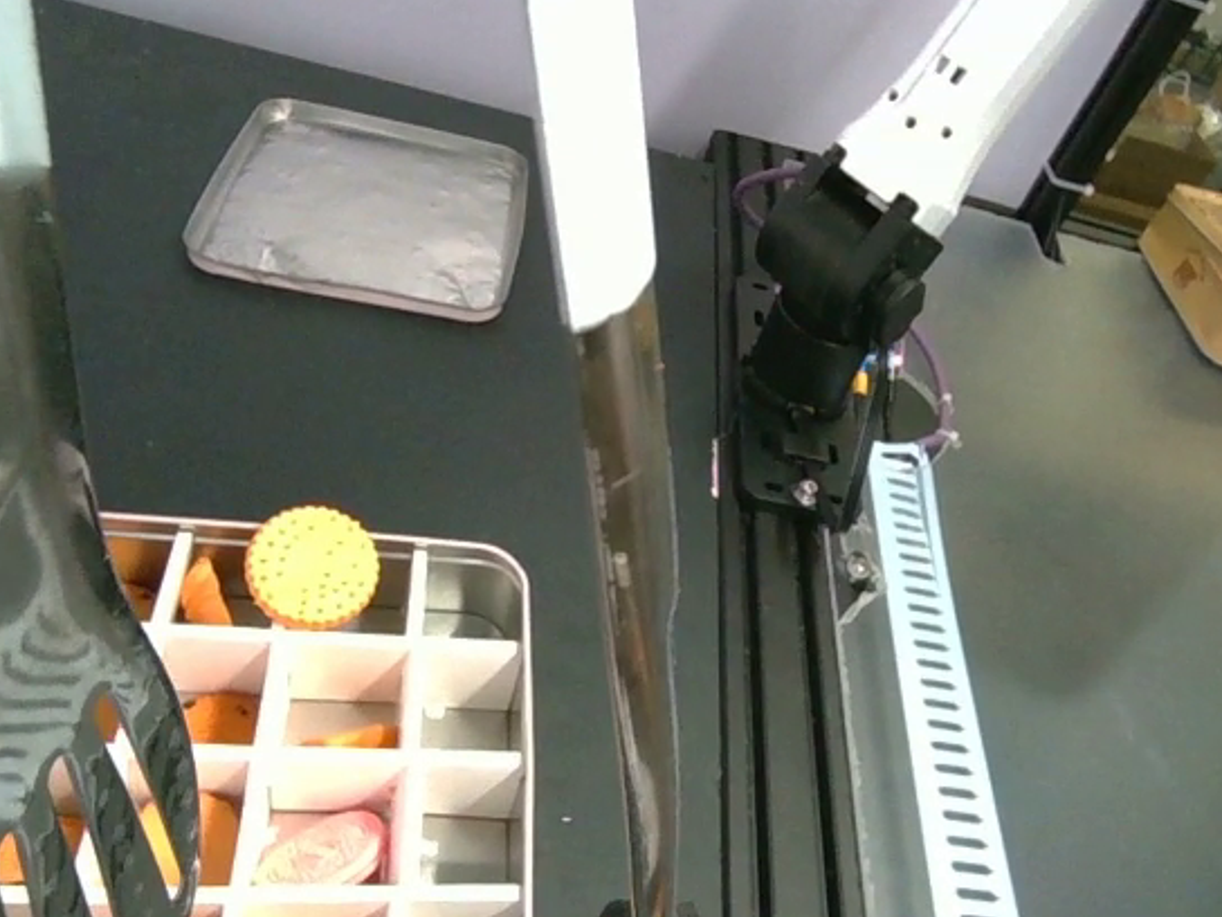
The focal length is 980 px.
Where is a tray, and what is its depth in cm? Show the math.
Pixel: (358, 207)
Endpoints: (212, 178), (520, 240)
Apparent span = √((520 - 212)² + (240 - 178)²) = 314 px
Real span ≈ 19.2 cm
Distance from the camera = focal length × real span / apparent span = 980 × 19.2 / 314 = 59.9 cm
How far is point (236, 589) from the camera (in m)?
0.390
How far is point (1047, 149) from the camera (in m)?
0.820
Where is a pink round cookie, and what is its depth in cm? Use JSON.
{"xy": [333, 850], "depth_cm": 32.8}
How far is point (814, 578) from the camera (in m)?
0.506
